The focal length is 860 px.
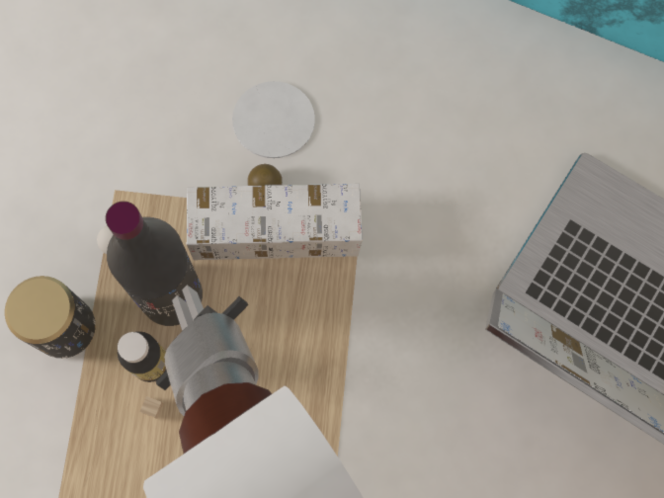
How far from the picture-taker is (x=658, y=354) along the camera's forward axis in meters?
1.02

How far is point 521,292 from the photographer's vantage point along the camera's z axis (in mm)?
1033

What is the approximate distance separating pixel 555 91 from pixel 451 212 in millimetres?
220

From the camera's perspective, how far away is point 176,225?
1.05 meters

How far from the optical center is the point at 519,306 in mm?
1004

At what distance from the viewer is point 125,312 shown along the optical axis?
1018 millimetres

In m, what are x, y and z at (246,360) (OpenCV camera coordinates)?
(-0.059, 0.077, 0.595)

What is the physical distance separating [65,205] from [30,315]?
0.643 feet

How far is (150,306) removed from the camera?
911mm

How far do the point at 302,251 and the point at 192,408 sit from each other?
1.613ft

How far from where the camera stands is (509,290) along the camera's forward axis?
103.4 cm

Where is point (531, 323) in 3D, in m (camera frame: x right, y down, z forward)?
(0.219, 0.082, 0.951)

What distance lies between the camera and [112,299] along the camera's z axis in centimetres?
102.1

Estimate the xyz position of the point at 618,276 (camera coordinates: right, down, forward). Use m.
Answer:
(0.344, 0.033, 1.043)

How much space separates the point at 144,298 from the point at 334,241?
23.1 cm

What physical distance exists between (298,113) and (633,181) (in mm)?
427

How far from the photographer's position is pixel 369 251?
105.2cm
